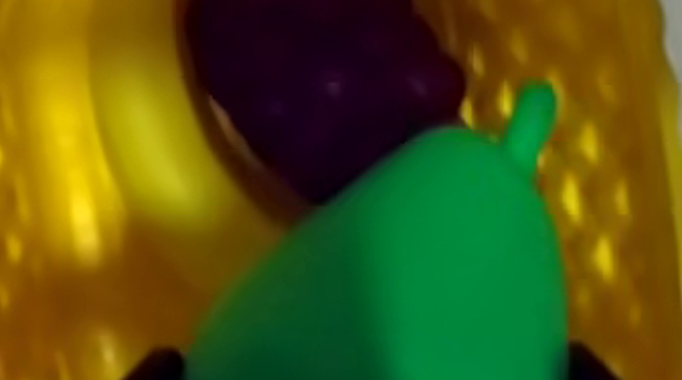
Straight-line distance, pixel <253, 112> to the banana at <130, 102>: 34 millimeters.
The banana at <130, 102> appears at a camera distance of 206 millimeters.
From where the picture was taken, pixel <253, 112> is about 211 millimeters away.
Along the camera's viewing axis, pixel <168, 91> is 209 millimeters out.
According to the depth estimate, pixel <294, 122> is 207 millimeters from the camera.
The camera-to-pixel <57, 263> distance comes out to 216 millimeters.
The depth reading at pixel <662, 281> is 168 millimeters.
